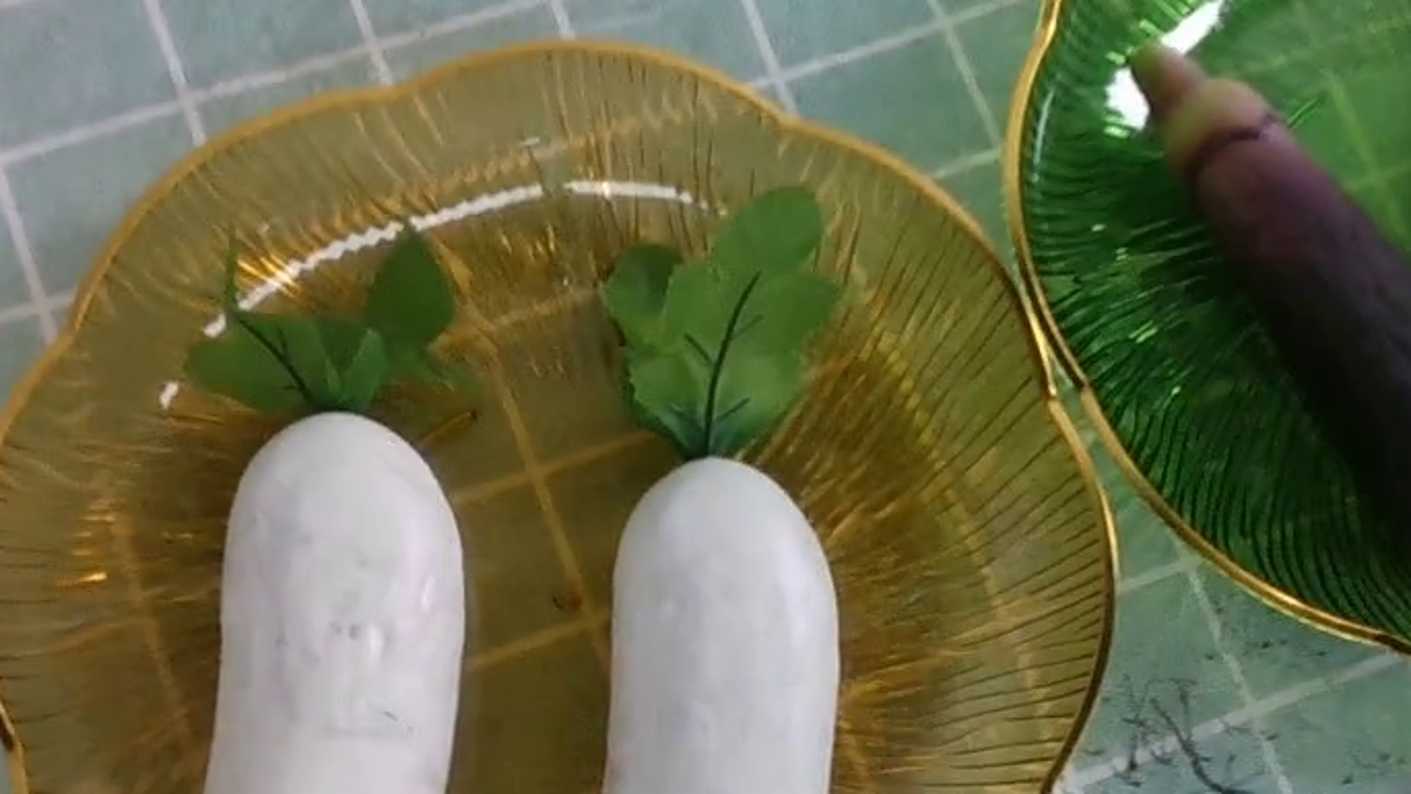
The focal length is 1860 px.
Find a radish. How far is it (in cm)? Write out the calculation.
Position in the image: (727, 630)
Edge pixels: (614, 608), (837, 614)
Apparent size = √((837 - 614)² + (614 - 608)²) = 223 px
Physical size ≈ 4.9 cm
Distance from the camera = focal length × physical size / apparent size = 1860 × 4.9 / 223 = 40.9 cm
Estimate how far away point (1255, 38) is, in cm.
49.3
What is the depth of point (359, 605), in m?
0.383
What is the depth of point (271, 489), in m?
0.391
